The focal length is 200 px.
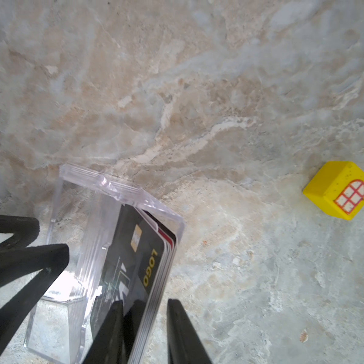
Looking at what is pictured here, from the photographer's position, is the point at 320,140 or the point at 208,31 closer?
the point at 208,31

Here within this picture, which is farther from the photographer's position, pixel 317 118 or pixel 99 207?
pixel 317 118

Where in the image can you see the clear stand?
[85, 186]

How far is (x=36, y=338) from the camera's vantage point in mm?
147

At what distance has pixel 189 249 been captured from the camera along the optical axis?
16.8 centimetres

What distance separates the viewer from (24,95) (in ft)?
0.439

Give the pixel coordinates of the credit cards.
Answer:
(147, 262)

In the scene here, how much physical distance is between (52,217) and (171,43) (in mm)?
150

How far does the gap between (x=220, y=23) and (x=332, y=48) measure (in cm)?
8.3

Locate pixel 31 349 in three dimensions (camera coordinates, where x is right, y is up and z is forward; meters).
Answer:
(-0.130, -0.136, 0.147)

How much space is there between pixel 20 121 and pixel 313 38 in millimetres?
219

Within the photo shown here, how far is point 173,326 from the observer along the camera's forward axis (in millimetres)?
75

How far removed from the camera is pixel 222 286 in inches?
6.97

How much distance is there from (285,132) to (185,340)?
6.17 inches

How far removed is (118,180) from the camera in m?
0.152

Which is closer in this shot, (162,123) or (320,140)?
(162,123)

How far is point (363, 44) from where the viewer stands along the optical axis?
18.2 centimetres

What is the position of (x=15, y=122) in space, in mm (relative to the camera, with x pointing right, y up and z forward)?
(-122, 41, 134)

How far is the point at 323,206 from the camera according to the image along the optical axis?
0.176 m
